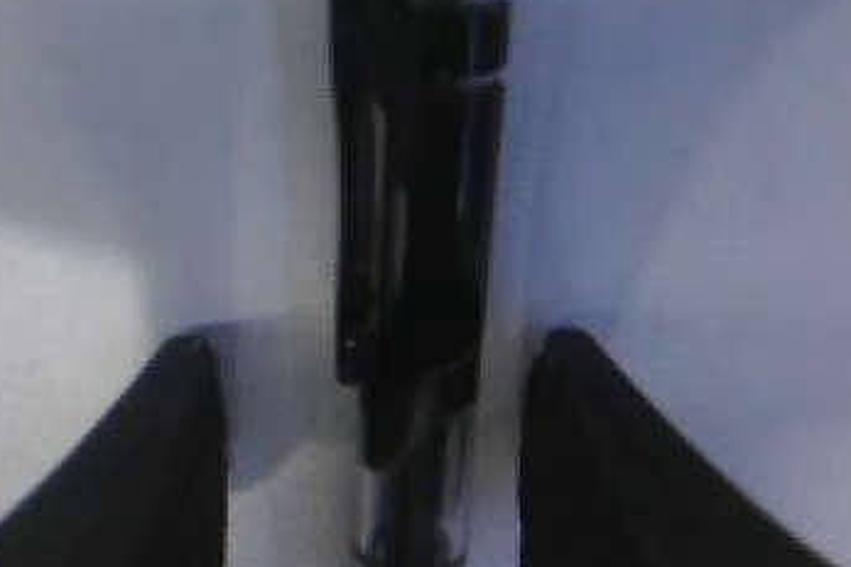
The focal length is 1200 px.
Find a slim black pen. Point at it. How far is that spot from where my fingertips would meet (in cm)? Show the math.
Where the fingertips would meet: at (369, 369), depth ≈ 12.1 cm
Slim black pen: at (420, 13), depth ≈ 10.3 cm
Forward = object depth − fingertip depth = 10.3 − 12.1 = -1.8 cm
Right of the fingertips ≈ 0.5 cm
Down from the fingertips ≈ -3.4 cm
Total distance = √(forward² + right² + down²) = √((-1.8)² + 0.5² + (-3.4)²) = 3.9 cm
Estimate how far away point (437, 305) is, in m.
0.110
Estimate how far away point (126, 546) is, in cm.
8.0
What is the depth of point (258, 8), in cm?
11.2
